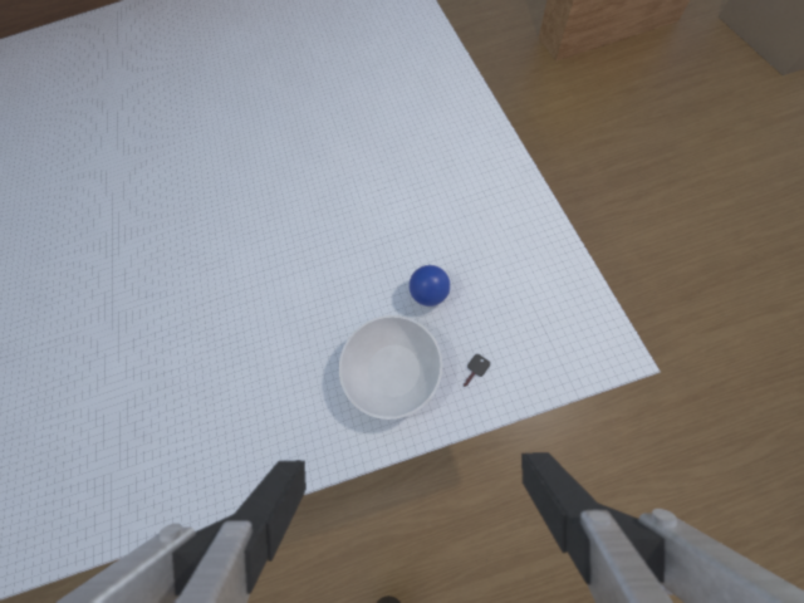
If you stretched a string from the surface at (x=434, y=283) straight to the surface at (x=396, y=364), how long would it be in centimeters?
12

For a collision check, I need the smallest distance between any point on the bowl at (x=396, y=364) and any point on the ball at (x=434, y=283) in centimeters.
3

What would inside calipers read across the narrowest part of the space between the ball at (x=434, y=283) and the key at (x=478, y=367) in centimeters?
8

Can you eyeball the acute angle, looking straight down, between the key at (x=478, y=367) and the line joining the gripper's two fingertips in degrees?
50

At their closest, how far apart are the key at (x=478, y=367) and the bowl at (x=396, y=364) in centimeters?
4

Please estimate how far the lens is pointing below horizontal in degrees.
67

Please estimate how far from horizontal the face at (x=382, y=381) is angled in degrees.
1

